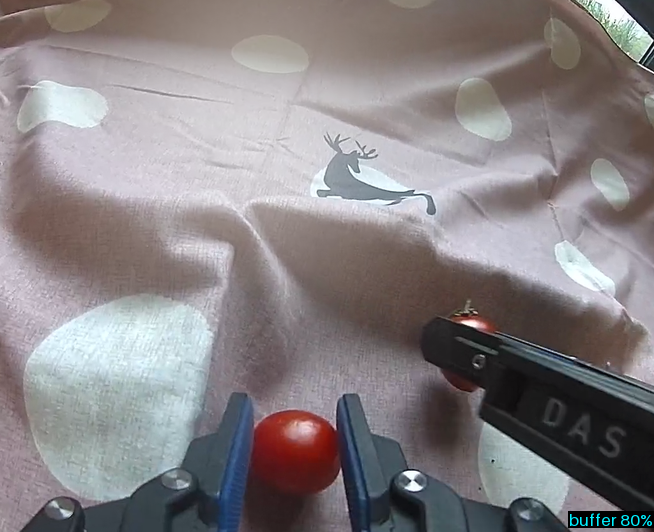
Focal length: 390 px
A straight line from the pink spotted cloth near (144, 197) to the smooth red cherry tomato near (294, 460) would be 4 in long.
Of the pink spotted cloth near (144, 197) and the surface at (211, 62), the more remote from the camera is the surface at (211, 62).
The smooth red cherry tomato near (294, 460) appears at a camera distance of 4 in.
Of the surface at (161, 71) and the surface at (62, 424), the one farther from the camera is the surface at (161, 71).
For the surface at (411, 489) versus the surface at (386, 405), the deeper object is the surface at (386, 405).
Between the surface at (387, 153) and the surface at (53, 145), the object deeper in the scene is the surface at (387, 153).
